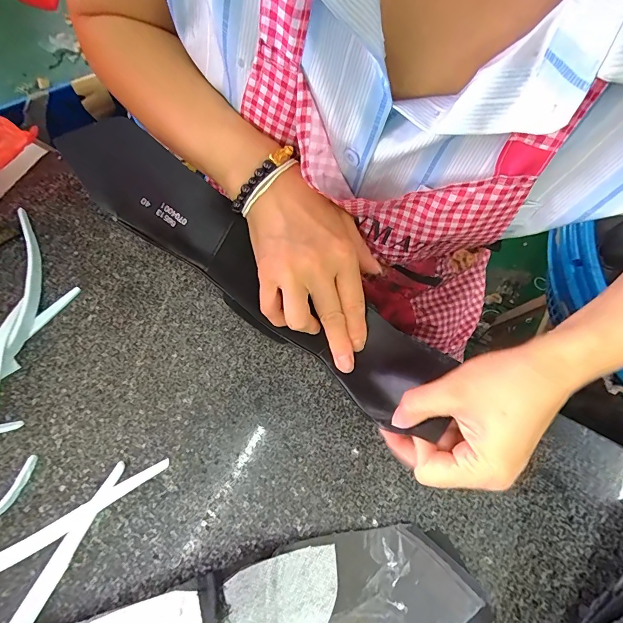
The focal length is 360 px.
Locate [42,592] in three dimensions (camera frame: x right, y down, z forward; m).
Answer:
(-0.178, 0.186, 0.238)

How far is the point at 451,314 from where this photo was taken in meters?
0.42

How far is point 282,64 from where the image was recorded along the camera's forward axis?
0.22 meters

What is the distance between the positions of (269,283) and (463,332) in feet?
0.94

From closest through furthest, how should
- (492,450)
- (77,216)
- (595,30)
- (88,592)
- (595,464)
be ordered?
(595,30) < (492,450) < (88,592) < (595,464) < (77,216)

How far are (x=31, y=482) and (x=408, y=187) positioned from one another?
0.35 m

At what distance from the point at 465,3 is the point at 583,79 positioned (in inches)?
2.86

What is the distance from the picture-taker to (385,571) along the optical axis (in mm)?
243

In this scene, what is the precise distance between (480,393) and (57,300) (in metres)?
0.33

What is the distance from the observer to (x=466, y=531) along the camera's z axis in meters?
0.26

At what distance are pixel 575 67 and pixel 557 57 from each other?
13mm

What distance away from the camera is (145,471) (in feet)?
0.85

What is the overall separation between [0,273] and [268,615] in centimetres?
33.7

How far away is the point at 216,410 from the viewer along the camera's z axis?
279mm

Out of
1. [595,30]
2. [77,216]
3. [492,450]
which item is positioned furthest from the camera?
[77,216]

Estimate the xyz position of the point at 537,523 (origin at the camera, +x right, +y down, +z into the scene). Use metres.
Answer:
(0.165, 0.155, 0.263)

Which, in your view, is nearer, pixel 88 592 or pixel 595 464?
pixel 88 592

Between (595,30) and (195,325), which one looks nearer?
(595,30)

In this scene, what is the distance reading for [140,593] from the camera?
24.0cm

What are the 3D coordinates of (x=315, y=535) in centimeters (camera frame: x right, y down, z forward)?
(0.3, 15.8, 25.4)

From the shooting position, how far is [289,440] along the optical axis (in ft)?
0.90

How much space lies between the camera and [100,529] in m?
0.25
